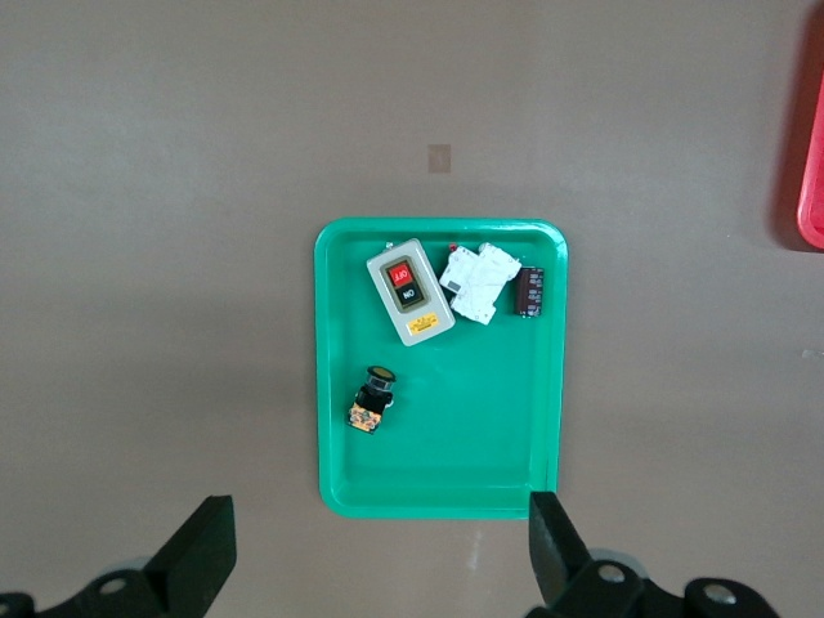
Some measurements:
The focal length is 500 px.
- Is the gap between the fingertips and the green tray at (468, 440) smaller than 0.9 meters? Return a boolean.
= true
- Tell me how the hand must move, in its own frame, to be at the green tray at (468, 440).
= 0.069 meters right, 0.118 meters down, 0.400 meters forward
